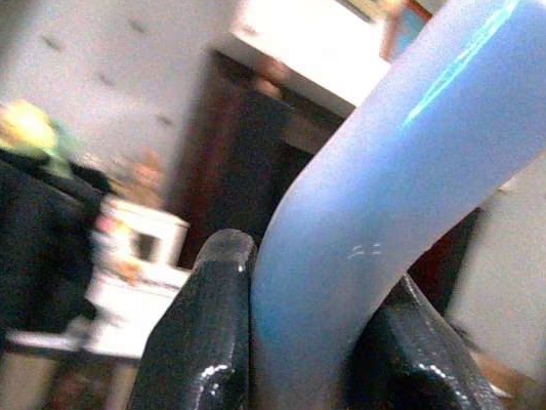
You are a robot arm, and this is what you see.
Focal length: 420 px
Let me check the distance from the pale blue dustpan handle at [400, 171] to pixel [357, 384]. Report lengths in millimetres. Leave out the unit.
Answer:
36
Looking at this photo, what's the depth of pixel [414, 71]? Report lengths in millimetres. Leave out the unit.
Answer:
62
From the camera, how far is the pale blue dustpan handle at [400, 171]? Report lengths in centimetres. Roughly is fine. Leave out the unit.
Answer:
6
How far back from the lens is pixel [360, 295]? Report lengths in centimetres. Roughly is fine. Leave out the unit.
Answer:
6
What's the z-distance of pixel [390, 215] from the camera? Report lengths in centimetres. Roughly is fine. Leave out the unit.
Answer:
6
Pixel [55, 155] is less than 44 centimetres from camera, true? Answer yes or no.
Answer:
no
